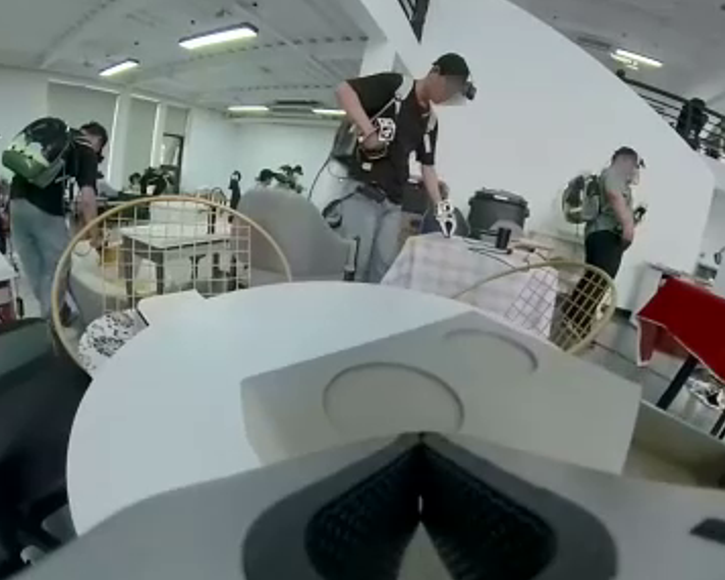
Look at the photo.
What's the depth of the spot at x=361, y=21 in this frame? No need to be exact.
2.2 meters.
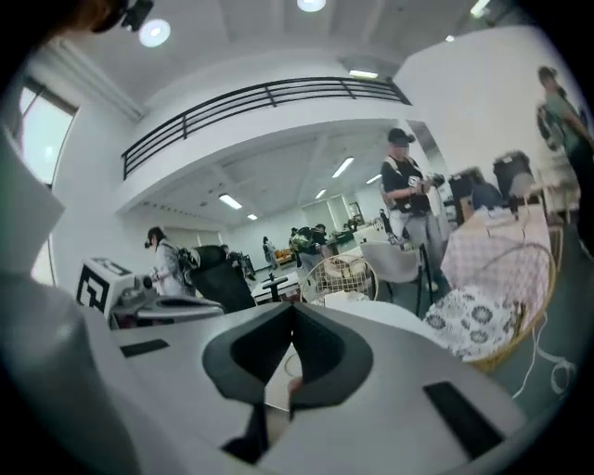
What's the depth of the spot at x=347, y=125 in this frame? No need to be exact.
1.8 meters.
